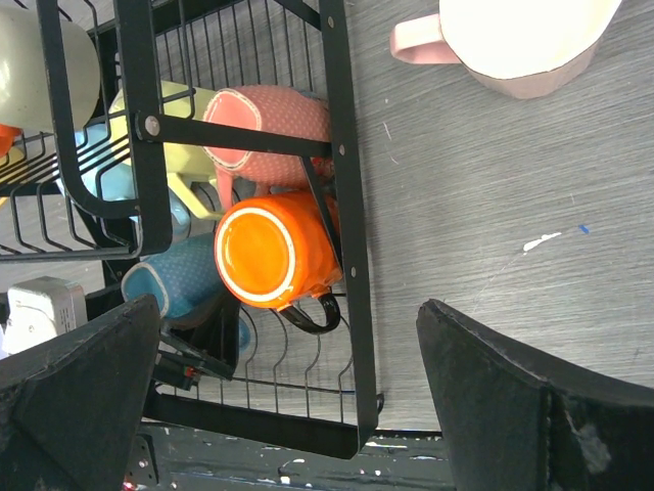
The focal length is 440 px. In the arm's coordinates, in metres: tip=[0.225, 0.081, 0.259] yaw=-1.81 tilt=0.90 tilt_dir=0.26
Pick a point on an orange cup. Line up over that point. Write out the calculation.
Orange cup: at (278, 266)
Spot straight below the gripper: (446, 242)
Error right in the image ≈ -0.093 m
Error up in the image ≈ -0.012 m
Image right, in the arm's axes = (cos(yaw), sin(yaw)) = (cos(-1.81), sin(-1.81)) = (-0.237, -0.972)
Image up, in the arm's axes = (-sin(yaw), cos(yaw)) = (0.972, -0.237)
Move = error right × image right + error up × image up = -0.093 × (-0.237, -0.972) + (-0.012) × (0.972, -0.237) = (0.010, 0.093) m
Target = tip + move = (0.225, 0.081) + (0.010, 0.093) = (0.235, 0.174) m
Distance to move = √(0.010² + 0.093²) = 0.094 m
Lined up before the move (within 0.02 m)? 0.094 ≥ 0.02, so no
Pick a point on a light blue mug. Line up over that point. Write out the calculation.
Light blue mug: at (115, 188)
Spot straight below the gripper: (446, 242)
Error right in the image ≈ -0.085 m
Error up in the image ≈ 0.040 m
Image right, in the arm's axes = (cos(yaw), sin(yaw)) = (cos(-1.81), sin(-1.81)) = (-0.237, -0.972)
Image up, in the arm's axes = (-sin(yaw), cos(yaw)) = (0.972, -0.237)
Move = error right × image right + error up × image up = -0.085 × (-0.237, -0.972) + 0.040 × (0.972, -0.237) = (0.059, 0.073) m
Target = tip + move = (0.225, 0.081) + (0.059, 0.073) = (0.284, 0.154) m
Distance to move = √(0.059² + 0.073²) = 0.094 m
Lined up before the move (within 0.02 m)? 0.094 ≥ 0.02, so no
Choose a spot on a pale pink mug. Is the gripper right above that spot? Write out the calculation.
Pale pink mug: at (264, 107)
Spot straight below the gripper: (446, 242)
Error right in the image ≈ -0.095 m
Error up in the image ≈ 0.096 m
Image right, in the arm's axes = (cos(yaw), sin(yaw)) = (cos(-1.81), sin(-1.81)) = (-0.237, -0.972)
Image up, in the arm's axes = (-sin(yaw), cos(yaw)) = (0.972, -0.237)
Move = error right × image right + error up × image up = -0.095 × (-0.237, -0.972) + 0.096 × (0.972, -0.237) = (0.116, 0.070) m
Target = tip + move = (0.225, 0.081) + (0.116, 0.070) = (0.341, 0.151) m
Distance to move = √(0.116² + 0.070²) = 0.135 m
Lined up (within 0.02 m)? 0.135 ≥ 0.02, so no
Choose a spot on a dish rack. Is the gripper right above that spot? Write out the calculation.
Dish rack: at (213, 45)
Spot straight below the gripper: (446, 242)
Error right in the image ≈ -0.234 m
Error up in the image ≈ 0.190 m
Image right, in the arm's axes = (cos(yaw), sin(yaw)) = (cos(-1.81), sin(-1.81)) = (-0.237, -0.972)
Image up, in the arm's axes = (-sin(yaw), cos(yaw)) = (0.972, -0.237)
Move = error right × image right + error up × image up = -0.234 × (-0.237, -0.972) + 0.190 × (0.972, -0.237) = (0.240, 0.182) m
Target = tip + move = (0.225, 0.081) + (0.240, 0.182) = (0.465, 0.263) m
Distance to move = √(0.240² + 0.182²) = 0.301 m
Lined up (within 0.02 m)? 0.301 ≥ 0.02, so no
